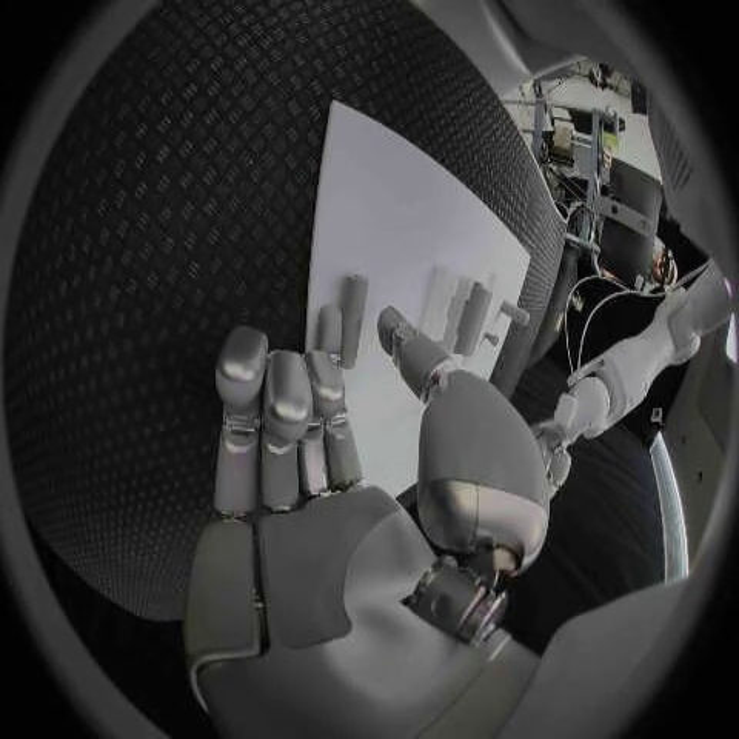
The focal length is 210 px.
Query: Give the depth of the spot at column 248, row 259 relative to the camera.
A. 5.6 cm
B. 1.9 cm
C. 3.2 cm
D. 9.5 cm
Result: D
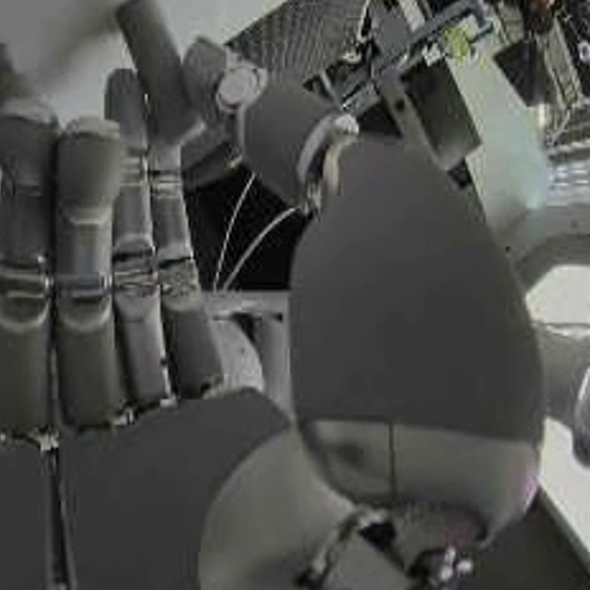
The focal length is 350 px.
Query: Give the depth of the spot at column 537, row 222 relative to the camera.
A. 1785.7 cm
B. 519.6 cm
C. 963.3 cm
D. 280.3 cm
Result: D
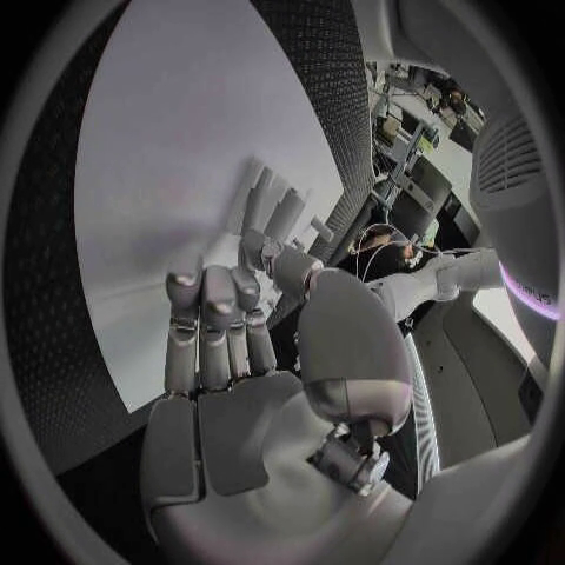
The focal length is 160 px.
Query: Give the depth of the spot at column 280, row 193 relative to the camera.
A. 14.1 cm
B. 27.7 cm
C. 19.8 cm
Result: A
